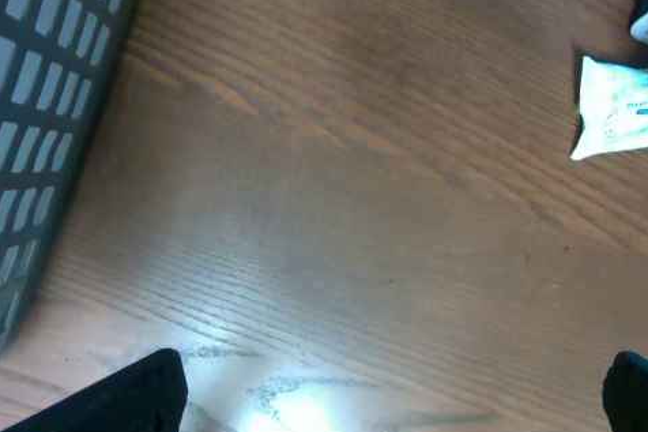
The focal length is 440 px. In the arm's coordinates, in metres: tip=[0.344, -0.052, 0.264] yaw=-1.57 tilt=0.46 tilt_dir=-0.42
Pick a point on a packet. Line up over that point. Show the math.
Packet: at (629, 96)
Spot straight below the gripper: (324, 246)
Offset right in the image ≈ 0.270 m
Offset up in the image ≈ 0.135 m
Image right, in the arm's axes = (cos(yaw), sin(yaw)) = (cos(-1.57), sin(-1.57)) = (0.001, -1.000)
Image up, in the arm's axes = (-sin(yaw), cos(yaw)) = (1.000, 0.001)
Move = offset right × image right + offset up × image up = 0.270 × (0.001, -1.000) + 0.135 × (1.000, 0.001) = (0.135, -0.270) m
Goal = tip + move = (0.344, -0.052) + (0.135, -0.270) = (0.479, -0.322) m
Distance to move = √(0.135² + (-0.270)²) = 0.302 m
Already lined up (within 0.02 m)? 0.302 ≥ 0.02, so no
